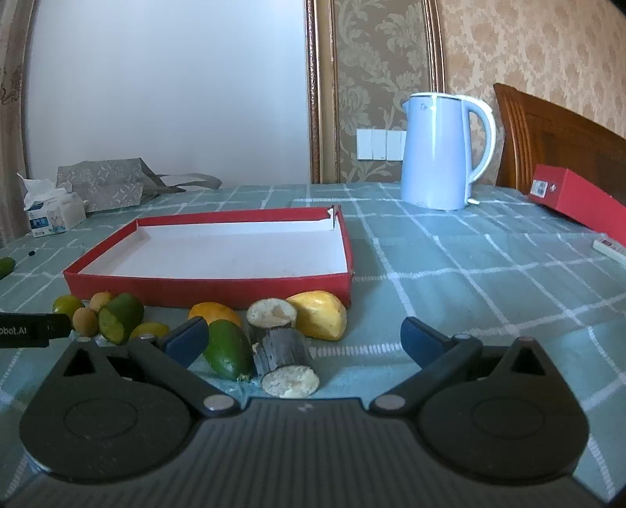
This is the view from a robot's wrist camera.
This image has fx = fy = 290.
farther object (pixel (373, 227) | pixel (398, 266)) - Pixel (373, 227).
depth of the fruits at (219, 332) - 18 cm.
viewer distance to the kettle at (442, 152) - 49 cm.
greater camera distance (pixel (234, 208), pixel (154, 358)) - Pixel (234, 208).
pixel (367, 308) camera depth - 25 cm.
